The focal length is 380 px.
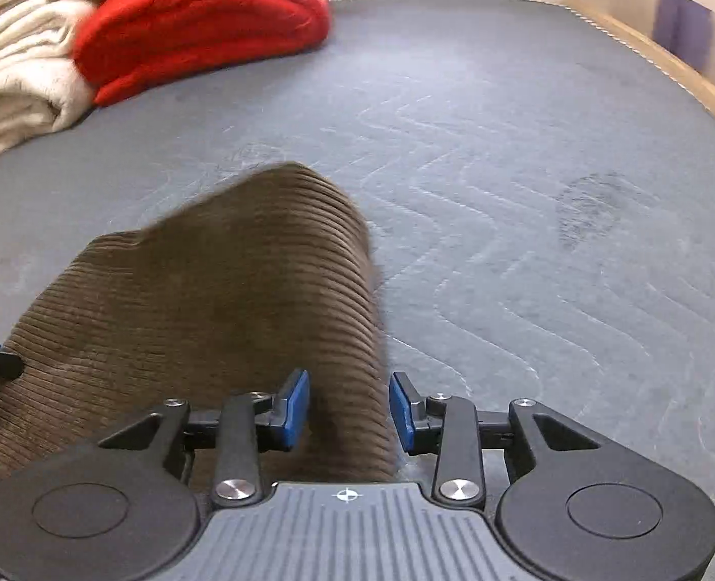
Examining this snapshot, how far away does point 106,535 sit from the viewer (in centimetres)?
3.9

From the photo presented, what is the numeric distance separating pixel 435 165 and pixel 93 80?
0.802 metres

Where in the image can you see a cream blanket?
(11, 86)

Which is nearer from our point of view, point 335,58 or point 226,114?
point 226,114

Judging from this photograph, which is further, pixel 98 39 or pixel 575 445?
pixel 98 39

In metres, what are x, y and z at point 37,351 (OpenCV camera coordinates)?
(-0.271, 0.051, 0.235)

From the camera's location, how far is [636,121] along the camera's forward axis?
456mm

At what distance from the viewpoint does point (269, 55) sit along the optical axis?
0.655m

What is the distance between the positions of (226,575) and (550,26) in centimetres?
113.4

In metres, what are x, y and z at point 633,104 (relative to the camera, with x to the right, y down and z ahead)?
(0.497, -0.333, 0.488)

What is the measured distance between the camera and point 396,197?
15.22 inches

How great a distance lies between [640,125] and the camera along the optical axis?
1.475ft

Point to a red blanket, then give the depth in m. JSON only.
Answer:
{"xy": [199, 20], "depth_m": 0.548}

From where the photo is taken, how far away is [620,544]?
0.124 ft

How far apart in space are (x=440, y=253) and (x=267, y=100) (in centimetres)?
40.8

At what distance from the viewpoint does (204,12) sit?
0.533m

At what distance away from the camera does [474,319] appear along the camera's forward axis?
0.296 meters

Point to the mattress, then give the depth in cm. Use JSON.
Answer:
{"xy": [529, 177], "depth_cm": 39.0}

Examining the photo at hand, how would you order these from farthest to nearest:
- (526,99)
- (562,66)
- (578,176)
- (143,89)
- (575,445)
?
1. (143,89)
2. (562,66)
3. (526,99)
4. (578,176)
5. (575,445)

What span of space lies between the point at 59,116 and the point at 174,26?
0.370 m
